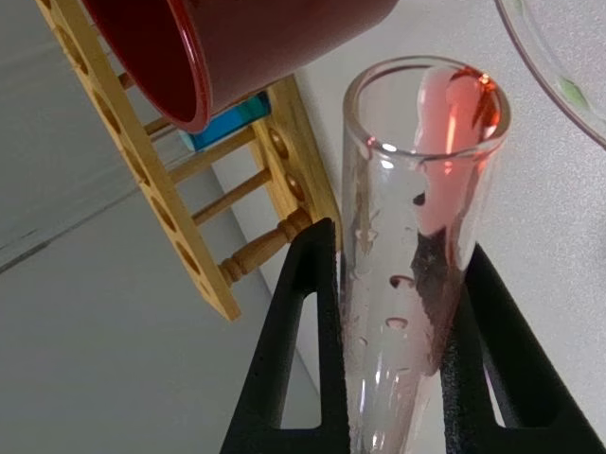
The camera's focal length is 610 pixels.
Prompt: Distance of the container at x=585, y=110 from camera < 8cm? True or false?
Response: False

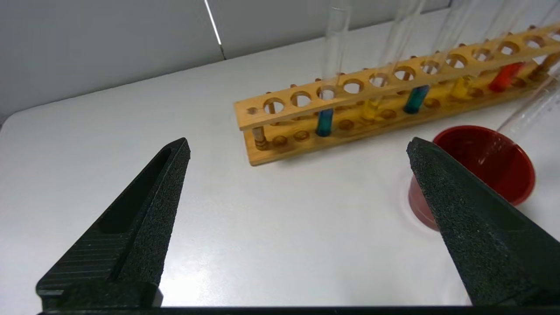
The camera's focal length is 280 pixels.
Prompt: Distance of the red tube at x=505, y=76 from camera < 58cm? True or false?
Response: True

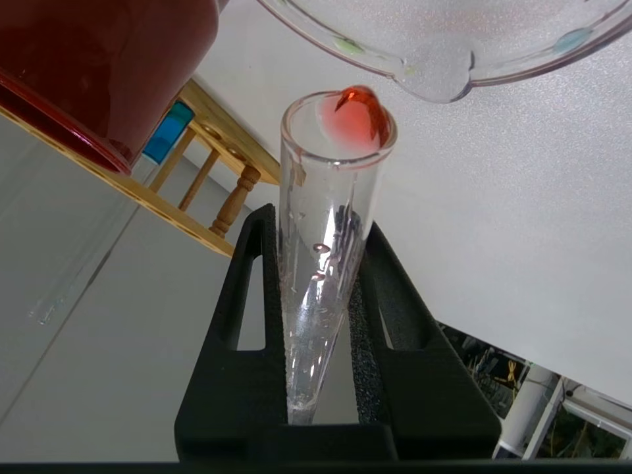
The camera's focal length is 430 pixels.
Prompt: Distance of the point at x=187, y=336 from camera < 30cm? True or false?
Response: False

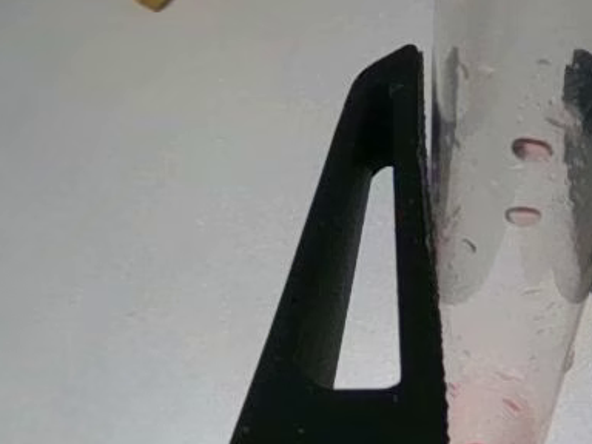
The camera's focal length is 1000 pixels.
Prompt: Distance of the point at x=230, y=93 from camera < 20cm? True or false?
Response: False

